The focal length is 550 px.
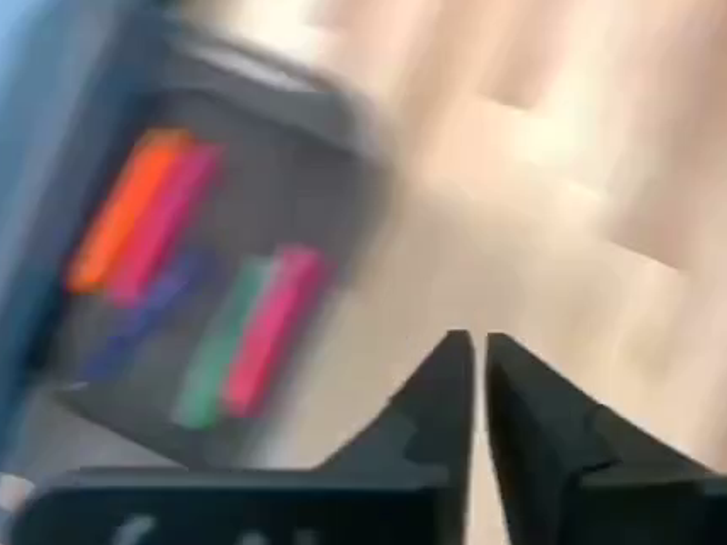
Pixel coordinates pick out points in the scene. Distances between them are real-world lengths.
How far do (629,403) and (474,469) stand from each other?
0.08 metres

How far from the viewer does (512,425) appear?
0.269 feet

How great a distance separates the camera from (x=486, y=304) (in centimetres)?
25.6

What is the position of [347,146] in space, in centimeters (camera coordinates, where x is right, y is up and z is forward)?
(-0.7, 6.0, 26.7)

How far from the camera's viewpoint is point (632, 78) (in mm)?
244

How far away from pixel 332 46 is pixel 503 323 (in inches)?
6.20

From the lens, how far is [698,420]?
0.24 m

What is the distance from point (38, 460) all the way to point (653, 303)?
0.31 metres

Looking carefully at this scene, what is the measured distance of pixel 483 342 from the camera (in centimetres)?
25.6

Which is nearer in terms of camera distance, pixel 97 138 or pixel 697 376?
pixel 697 376

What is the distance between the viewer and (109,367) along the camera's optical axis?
28.7 cm

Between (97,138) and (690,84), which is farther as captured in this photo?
(97,138)

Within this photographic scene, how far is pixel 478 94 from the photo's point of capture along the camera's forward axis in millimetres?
257

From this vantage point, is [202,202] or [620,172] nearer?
[620,172]

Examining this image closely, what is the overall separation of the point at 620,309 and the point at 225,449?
0.655ft

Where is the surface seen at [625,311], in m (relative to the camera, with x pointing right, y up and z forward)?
(0.123, -0.018, 0.244)

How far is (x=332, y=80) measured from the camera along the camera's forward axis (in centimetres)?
27.0

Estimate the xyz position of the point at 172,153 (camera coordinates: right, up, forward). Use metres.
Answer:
(-0.090, 0.057, 0.276)

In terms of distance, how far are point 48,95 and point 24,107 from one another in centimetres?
1.1

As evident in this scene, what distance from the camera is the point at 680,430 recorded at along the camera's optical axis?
238 mm

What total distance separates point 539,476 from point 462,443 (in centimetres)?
1.4
